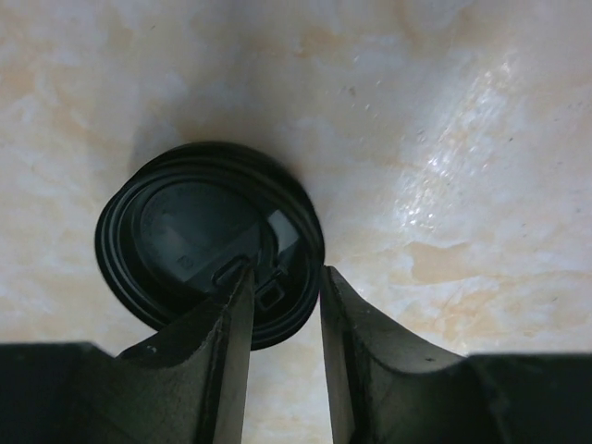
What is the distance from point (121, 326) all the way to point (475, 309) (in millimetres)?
213

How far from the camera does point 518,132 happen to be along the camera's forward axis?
165 millimetres

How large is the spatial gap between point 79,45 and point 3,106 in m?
0.049

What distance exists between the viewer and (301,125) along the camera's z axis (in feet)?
0.552

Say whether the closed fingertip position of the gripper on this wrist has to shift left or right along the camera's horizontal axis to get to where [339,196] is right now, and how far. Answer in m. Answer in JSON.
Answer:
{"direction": "right", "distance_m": 0.024}

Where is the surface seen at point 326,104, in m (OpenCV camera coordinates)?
(0.012, -0.048, 0.163)

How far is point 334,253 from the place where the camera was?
20.7 centimetres

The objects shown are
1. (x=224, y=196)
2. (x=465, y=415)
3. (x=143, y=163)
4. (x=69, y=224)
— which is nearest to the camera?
(x=465, y=415)

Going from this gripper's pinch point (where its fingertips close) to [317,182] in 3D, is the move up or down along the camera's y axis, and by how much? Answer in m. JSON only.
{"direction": "up", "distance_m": 0.037}

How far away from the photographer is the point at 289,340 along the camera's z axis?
0.249m

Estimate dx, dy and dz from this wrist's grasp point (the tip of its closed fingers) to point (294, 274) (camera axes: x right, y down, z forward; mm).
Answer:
(3, 3, 20)

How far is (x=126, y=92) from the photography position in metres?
0.163

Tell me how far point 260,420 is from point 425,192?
22.4cm

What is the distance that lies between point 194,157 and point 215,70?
36 millimetres

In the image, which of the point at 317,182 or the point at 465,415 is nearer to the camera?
the point at 465,415

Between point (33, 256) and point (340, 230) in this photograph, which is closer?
point (340, 230)

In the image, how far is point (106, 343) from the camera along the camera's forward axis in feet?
0.858

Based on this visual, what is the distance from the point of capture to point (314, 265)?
166 mm

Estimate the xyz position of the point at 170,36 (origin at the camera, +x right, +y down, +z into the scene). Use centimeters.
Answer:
(-4.8, -7.1, 15.1)

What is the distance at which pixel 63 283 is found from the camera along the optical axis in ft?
0.757

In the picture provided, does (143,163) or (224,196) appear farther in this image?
(143,163)

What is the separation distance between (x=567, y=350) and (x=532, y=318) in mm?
38

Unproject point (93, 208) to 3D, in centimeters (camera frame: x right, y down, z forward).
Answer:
(-10.2, -0.7, 19.9)

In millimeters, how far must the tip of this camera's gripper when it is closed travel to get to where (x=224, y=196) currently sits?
37

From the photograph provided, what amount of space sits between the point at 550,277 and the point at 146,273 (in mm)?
202

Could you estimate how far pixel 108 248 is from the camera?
16.5 cm

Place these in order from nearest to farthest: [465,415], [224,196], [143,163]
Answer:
[465,415] < [224,196] < [143,163]
